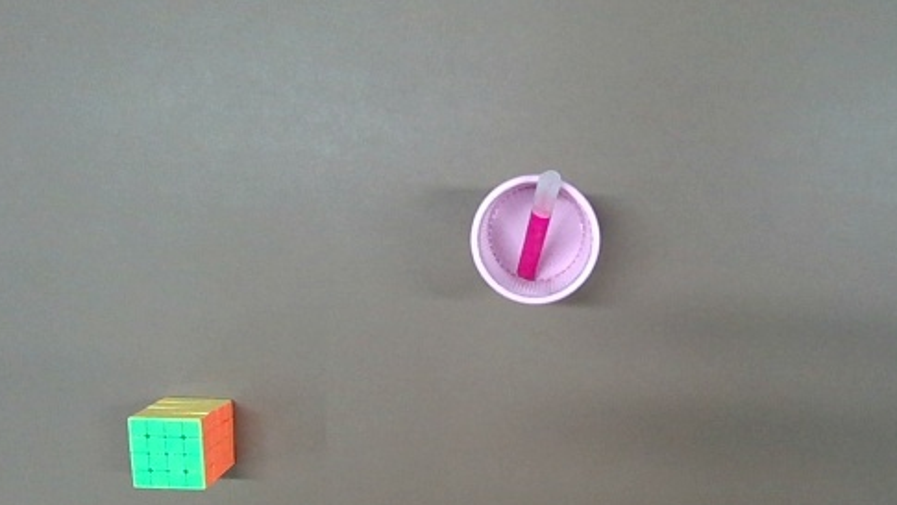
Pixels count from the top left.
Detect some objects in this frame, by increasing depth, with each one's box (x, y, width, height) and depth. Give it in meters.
- pink marker: [518, 170, 44, 111], 0.486 m
- rubik's cube: [128, 398, 107, 92], 0.577 m
- pink cup: [472, 176, 129, 129], 0.585 m

